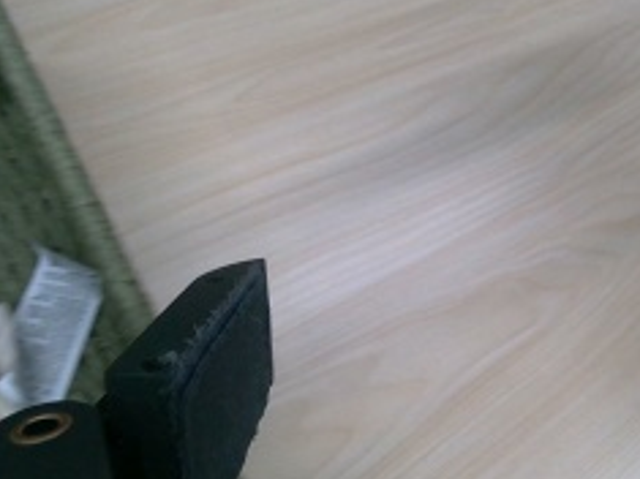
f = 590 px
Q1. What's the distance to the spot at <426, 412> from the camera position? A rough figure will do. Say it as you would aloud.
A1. Two hundred sixty-five millimetres

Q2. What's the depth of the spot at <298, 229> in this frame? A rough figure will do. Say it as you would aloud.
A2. Three hundred five millimetres

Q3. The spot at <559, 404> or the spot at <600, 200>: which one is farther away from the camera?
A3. The spot at <600, 200>

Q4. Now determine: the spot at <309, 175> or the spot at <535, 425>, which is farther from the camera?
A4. The spot at <309, 175>

